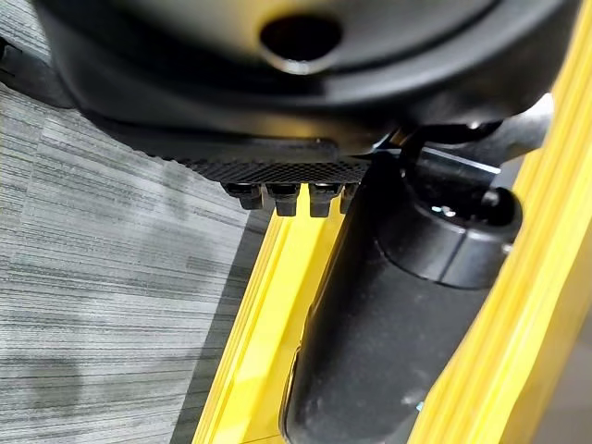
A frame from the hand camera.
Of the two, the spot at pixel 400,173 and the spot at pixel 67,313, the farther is the spot at pixel 67,313.
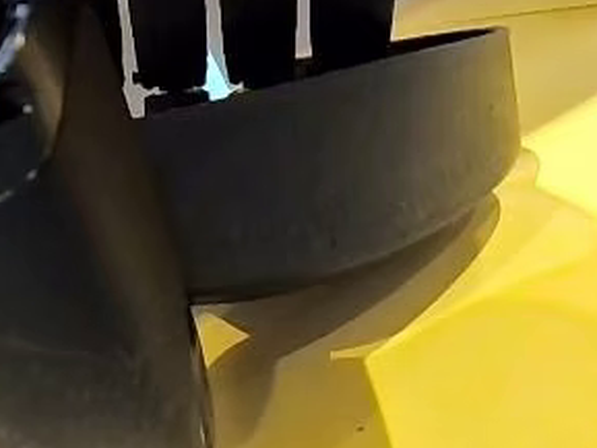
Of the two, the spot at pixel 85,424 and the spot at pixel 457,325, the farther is the spot at pixel 457,325.
